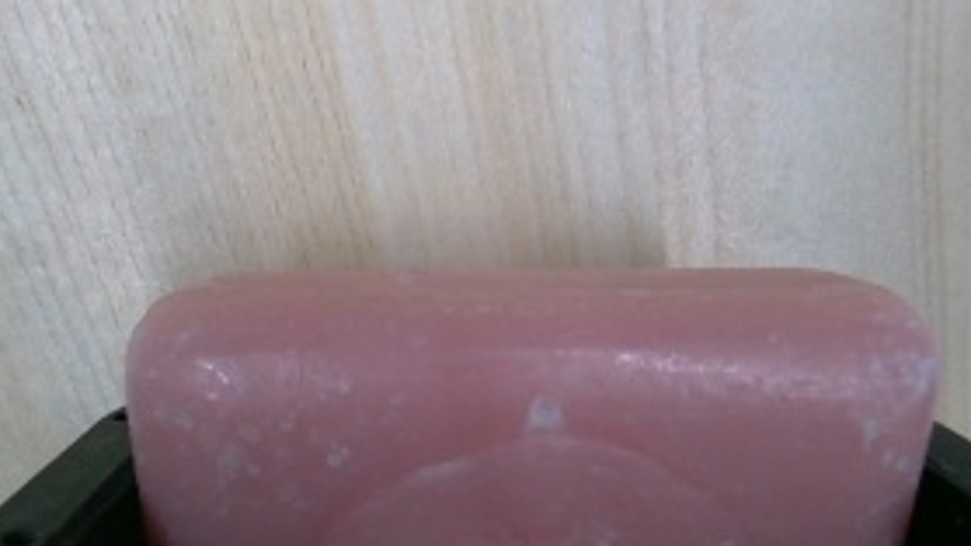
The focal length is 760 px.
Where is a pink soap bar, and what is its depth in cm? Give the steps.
Location: (527, 506)
Opposite edges: (147, 518), (906, 518)
Apparent size = 906 - 147 = 759 px
Actual size: about 7.4 cm
Depth = focal length * actual size / apparent size = 760 * 7.4 / 759 = 7.4 cm
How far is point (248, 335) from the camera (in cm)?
6.7
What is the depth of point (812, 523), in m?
0.072
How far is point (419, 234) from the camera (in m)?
0.108
